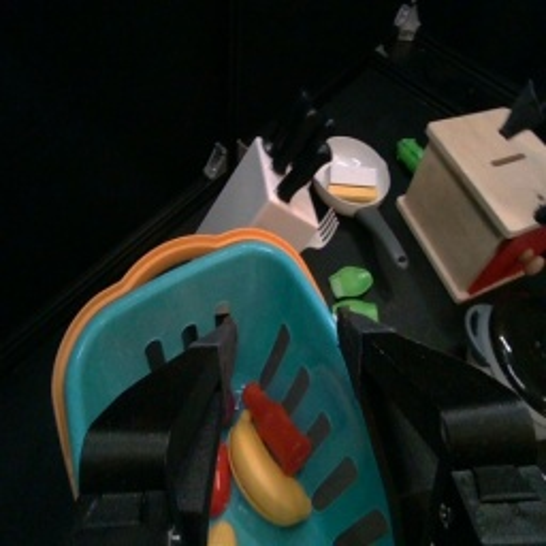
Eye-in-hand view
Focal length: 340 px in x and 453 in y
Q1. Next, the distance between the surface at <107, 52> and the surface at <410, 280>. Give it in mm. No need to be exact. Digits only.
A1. 382

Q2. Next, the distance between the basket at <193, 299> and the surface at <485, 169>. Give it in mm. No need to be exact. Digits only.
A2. 352

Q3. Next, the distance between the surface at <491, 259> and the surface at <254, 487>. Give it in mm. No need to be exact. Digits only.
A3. 316

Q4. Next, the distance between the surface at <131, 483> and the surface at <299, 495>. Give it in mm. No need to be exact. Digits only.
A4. 236

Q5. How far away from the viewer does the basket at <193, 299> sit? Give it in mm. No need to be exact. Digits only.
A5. 263

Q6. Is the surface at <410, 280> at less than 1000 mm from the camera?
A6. yes

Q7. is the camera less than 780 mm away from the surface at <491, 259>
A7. yes

